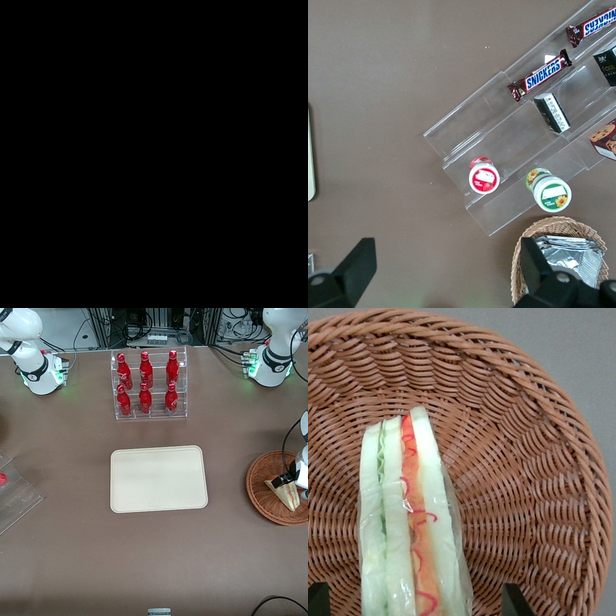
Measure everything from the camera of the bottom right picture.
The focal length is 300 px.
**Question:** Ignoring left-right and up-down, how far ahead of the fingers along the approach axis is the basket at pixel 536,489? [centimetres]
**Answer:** About 7.2 cm along the axis.

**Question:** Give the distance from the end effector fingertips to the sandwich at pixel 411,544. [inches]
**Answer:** About 1.4 in straight-line.

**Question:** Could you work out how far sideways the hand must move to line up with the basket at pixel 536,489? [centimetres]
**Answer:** Maybe 8.8 cm right.

